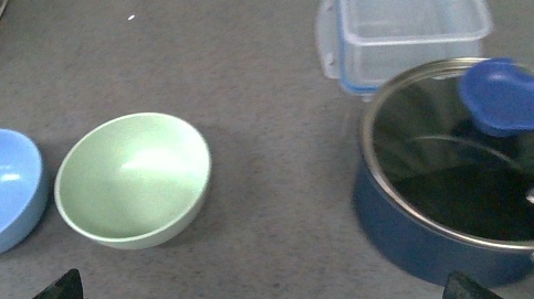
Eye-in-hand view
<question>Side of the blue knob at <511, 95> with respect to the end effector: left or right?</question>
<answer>right</answer>
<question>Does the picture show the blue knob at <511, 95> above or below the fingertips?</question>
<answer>above</answer>
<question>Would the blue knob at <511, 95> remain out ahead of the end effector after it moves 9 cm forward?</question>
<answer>yes</answer>
